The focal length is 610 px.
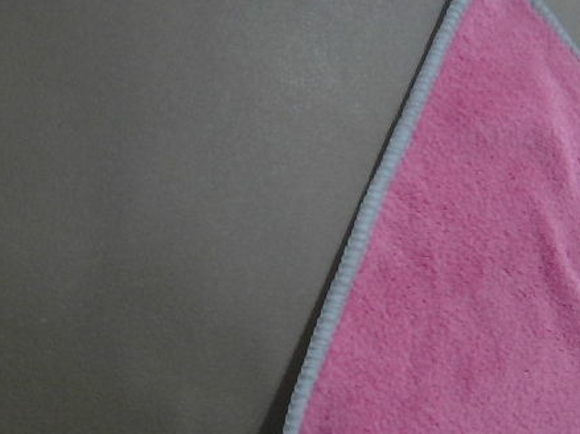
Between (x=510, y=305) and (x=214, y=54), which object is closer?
(x=214, y=54)

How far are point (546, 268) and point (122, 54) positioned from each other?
169 millimetres

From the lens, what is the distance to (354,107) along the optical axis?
0.644ft

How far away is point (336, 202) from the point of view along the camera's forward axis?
0.188 m

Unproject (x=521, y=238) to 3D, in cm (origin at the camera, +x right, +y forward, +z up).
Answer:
(8.6, 22.5, -0.8)

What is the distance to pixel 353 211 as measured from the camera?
0.627 ft

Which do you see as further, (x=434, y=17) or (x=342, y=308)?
(x=434, y=17)

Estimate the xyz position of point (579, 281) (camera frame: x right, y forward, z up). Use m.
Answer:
(0.114, 0.238, -0.025)

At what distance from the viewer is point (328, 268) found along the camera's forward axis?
7.22 inches

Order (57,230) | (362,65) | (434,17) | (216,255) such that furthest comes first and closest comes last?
1. (434,17)
2. (362,65)
3. (216,255)
4. (57,230)

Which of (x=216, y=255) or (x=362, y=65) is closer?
(x=216, y=255)

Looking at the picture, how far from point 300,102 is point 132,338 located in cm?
8.4

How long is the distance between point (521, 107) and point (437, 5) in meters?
0.051

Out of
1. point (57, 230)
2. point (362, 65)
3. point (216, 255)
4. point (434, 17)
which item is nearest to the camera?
point (57, 230)

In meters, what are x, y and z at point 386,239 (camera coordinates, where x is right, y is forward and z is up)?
(0.030, 0.192, -0.007)

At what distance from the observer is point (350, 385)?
17.8 cm

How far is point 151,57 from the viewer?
16.1 centimetres

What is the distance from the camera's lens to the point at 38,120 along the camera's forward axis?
0.474 ft

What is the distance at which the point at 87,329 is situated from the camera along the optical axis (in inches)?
5.71

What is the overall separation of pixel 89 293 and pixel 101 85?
0.051m

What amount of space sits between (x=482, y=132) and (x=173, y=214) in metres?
0.122

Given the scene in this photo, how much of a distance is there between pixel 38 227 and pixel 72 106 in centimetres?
3.0

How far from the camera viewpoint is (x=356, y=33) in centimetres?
20.0
